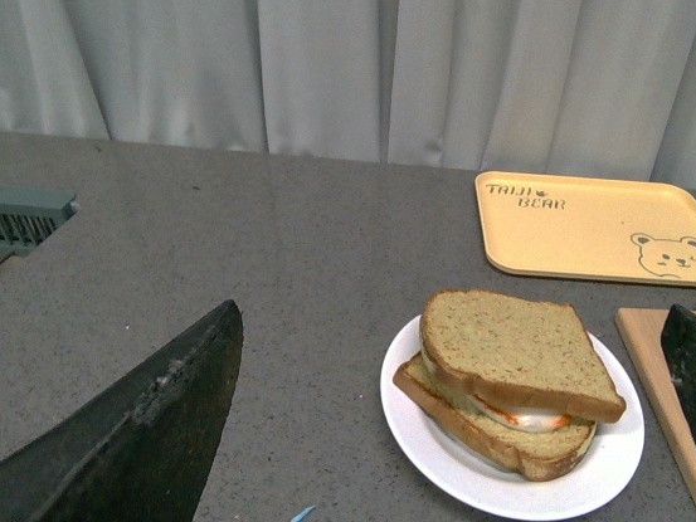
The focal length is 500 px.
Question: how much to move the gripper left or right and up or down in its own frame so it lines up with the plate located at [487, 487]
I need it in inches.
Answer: right: 1.8 inches, down: 9.5 inches

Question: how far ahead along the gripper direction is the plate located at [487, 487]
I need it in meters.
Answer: ~0.117 meters

